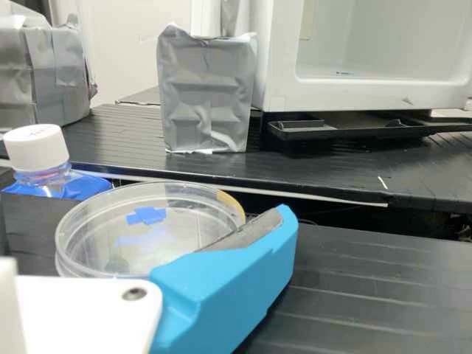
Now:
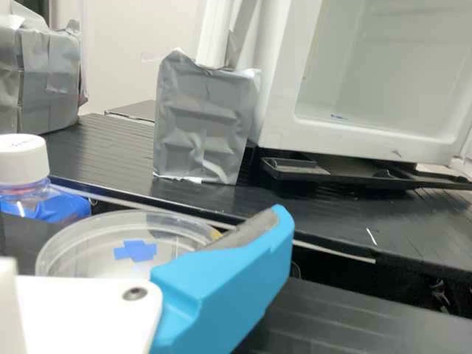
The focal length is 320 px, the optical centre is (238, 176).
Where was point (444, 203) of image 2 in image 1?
[461, 145]
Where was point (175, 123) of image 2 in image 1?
[180, 98]
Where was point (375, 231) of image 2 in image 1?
[386, 178]
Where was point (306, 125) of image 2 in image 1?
[309, 83]
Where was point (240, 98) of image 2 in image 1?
[239, 64]
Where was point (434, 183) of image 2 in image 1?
[447, 126]
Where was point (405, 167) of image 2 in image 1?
[419, 114]
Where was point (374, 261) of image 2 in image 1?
[386, 205]
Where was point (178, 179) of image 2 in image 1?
[190, 152]
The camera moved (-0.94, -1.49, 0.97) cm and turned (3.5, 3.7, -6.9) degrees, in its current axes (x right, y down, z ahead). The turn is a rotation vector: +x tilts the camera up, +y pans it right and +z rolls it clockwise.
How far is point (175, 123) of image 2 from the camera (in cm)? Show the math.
Same point in image 1: (180, 98)
Lens distortion: small
Corrected for the turn = (180, 98) rotated by (-3.5, -3.7, 6.9) degrees = (168, 110)
Shift in y = 110 − 123 = -13 px
Pixels from centre = 110 − 176 = -66 px
Depth = (focal length × move down − pixels from centre × move ahead) ÷ shift = (320 × (-1.49) − (-66) × 0.97) ÷ (-13) = (-476.8 − (-64.02)) ÷ (-13) = -412.78 ÷ (-13) = 31.8 cm
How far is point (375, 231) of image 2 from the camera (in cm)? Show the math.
Same point in image 1: (386, 178)
Lens distortion: small
Corrected for the turn = (386, 178) rotated by (-3.5, -3.7, 6.9) degrees = (360, 213)
Shift in y = 213 − 231 = -18 px
Pixels from centre = 213 − 176 = 37 px
Depth = (focal length × move down − pixels from centre × move ahead) ÷ shift = (320 × (-1.49) − 37 × 0.97) ÷ (-18) = (-476.8 − 35.89) ÷ (-18) = -512.69 ÷ (-18) = 28.5 cm
